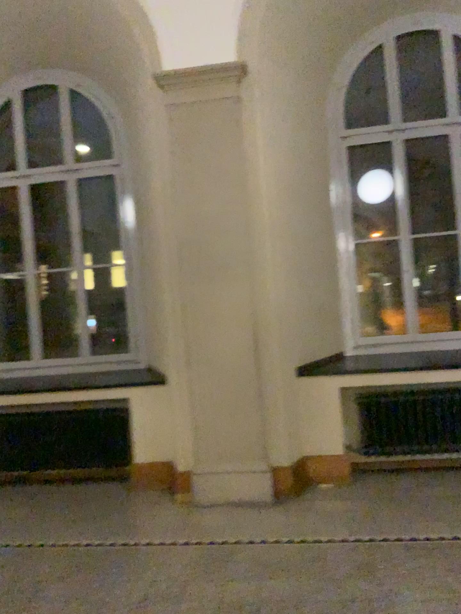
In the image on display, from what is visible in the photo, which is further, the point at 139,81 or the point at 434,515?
the point at 139,81

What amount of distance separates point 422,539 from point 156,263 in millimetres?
2651

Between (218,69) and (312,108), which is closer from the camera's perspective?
(218,69)

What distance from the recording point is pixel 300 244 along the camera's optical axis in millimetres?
4574

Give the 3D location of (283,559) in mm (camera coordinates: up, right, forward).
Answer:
(-1487, 309, 2955)

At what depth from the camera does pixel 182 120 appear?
3934mm

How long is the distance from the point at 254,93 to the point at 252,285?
1522 mm

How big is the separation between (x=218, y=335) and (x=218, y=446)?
2.74ft

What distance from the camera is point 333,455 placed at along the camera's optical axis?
420cm

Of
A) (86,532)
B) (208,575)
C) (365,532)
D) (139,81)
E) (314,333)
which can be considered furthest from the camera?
(314,333)

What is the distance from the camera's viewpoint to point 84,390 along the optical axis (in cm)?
448

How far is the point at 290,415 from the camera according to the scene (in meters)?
4.07

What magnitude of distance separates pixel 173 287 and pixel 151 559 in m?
1.91

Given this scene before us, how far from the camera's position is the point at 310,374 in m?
4.27

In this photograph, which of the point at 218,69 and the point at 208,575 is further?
the point at 218,69

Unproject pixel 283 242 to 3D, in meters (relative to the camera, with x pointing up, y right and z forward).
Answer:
(0.48, 0.44, 4.22)

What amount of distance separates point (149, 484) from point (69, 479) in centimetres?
77

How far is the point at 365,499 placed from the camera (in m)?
3.74

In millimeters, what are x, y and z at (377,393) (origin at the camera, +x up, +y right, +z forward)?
(-802, 1270, 4430)

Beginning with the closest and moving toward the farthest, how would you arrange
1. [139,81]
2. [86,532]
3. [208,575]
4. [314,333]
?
[208,575] < [86,532] < [139,81] < [314,333]

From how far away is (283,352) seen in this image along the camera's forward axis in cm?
407

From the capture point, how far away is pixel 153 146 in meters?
4.04

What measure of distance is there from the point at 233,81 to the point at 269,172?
2.42 ft
